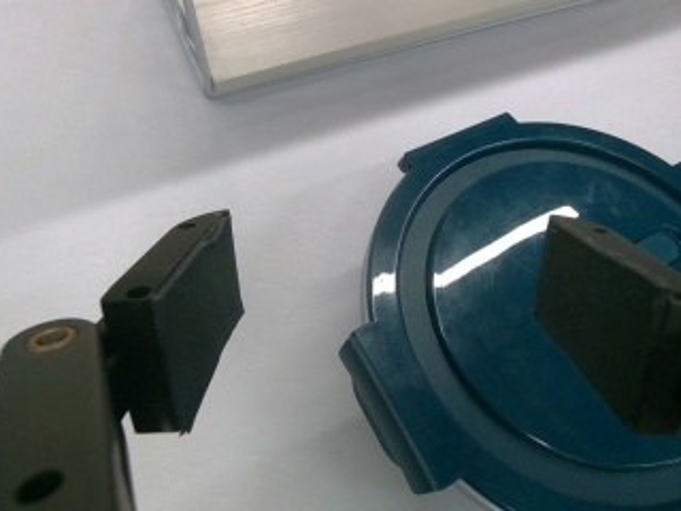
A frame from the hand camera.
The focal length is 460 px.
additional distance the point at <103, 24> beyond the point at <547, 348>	0.149 m
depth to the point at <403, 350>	0.138 m
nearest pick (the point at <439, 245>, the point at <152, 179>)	the point at <439, 245>
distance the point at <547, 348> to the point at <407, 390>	0.047 m
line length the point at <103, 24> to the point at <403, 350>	0.282 m
